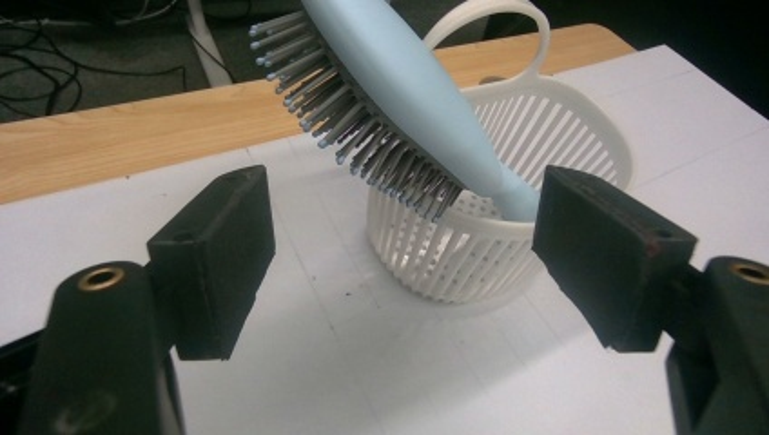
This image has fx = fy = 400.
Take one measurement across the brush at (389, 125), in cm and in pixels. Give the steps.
Real size ~ 4.5 cm
Edge pixels: (340, 163), (451, 78)
Size in the image = sqrt((451 - 340)**2 + (163 - 78)**2) = 140 px
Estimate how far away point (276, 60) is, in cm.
11.2
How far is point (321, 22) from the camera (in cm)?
10.4
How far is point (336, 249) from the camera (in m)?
0.254
